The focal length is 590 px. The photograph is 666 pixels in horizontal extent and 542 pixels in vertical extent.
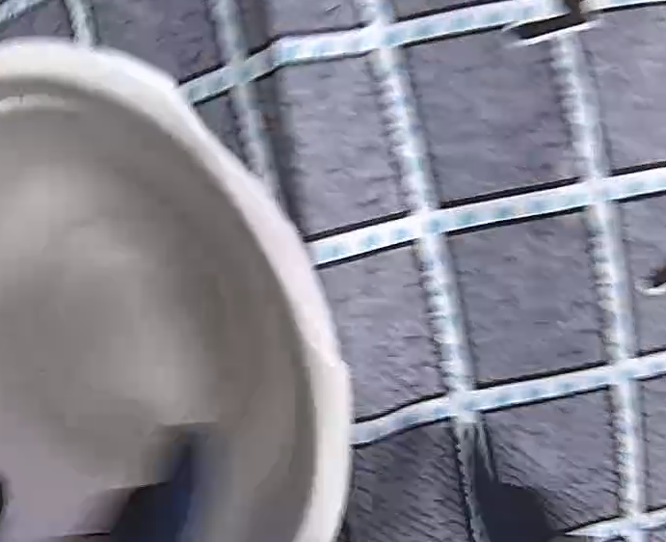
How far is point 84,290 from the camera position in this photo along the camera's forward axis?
122 mm

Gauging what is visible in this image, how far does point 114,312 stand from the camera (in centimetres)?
12.2

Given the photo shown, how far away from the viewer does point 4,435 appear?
4.85 inches

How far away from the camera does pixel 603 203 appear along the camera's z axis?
0.109 m

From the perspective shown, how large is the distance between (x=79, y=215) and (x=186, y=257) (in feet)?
0.086

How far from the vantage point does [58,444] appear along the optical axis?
0.125 m

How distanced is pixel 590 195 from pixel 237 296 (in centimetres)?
7.3

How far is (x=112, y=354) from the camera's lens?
0.124m

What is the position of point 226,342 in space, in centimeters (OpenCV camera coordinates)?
(-2.2, 1.5, 11.9)

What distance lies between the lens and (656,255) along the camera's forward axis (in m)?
0.109

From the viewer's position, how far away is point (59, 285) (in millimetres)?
122

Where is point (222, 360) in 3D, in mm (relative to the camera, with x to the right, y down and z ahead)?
(-23, 18, 120)

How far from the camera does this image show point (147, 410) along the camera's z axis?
0.409 feet

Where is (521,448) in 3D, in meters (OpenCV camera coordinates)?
(0.041, 0.038, 0.120)
